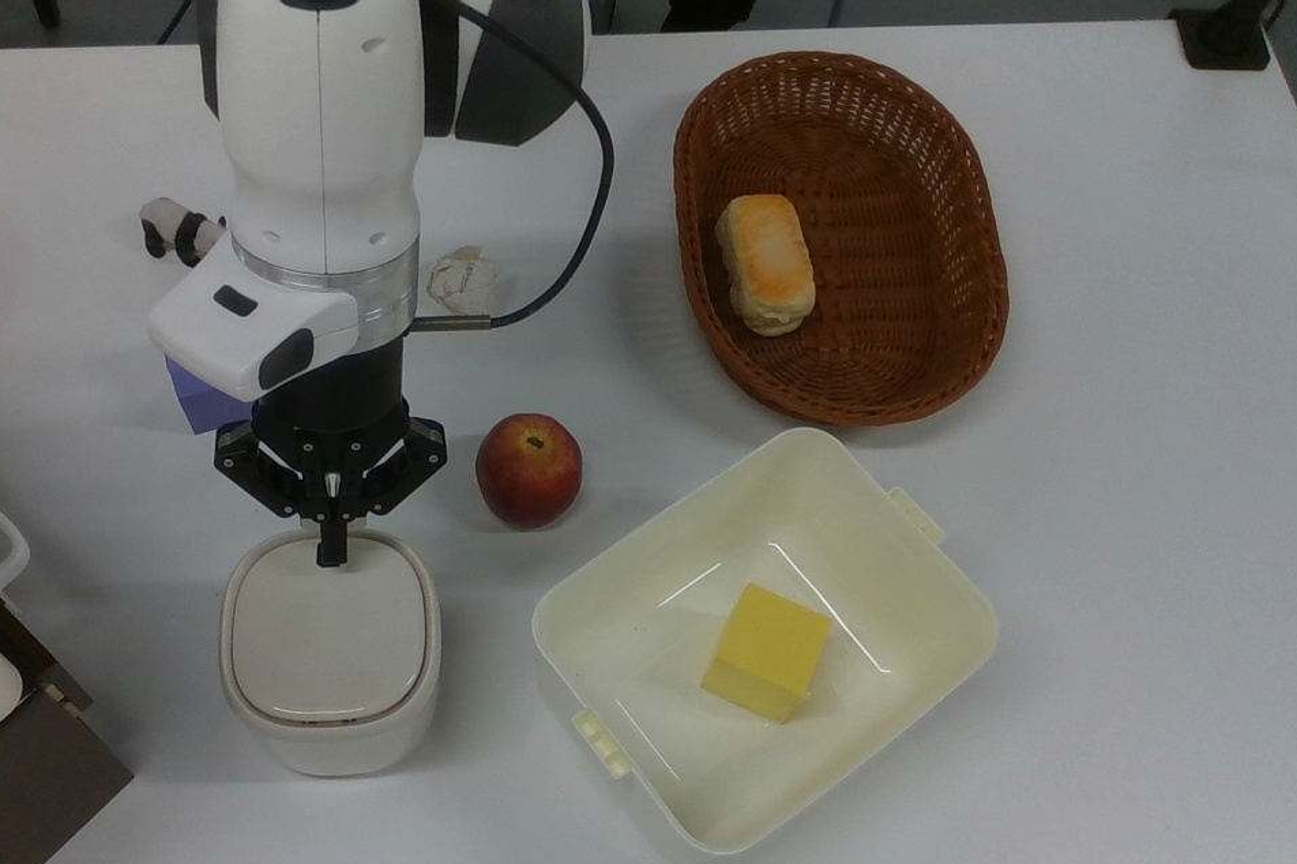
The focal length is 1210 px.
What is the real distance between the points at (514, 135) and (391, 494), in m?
0.20
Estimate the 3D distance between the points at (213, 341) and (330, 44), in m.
0.14
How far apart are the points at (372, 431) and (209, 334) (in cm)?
13.5
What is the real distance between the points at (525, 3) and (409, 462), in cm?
24.3
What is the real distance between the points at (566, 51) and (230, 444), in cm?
26.5
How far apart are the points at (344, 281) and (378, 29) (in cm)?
11.2
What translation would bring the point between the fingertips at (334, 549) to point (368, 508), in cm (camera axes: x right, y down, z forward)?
2.4, -2.5, -3.3
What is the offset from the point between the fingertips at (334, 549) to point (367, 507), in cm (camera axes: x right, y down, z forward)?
2.3, -2.6, -3.3
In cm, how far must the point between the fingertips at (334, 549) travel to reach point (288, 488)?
6.0
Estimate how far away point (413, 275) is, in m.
0.57
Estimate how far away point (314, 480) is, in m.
0.66
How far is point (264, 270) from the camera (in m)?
0.54
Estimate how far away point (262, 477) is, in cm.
66.4
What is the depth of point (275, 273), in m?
0.54
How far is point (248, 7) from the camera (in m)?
0.46
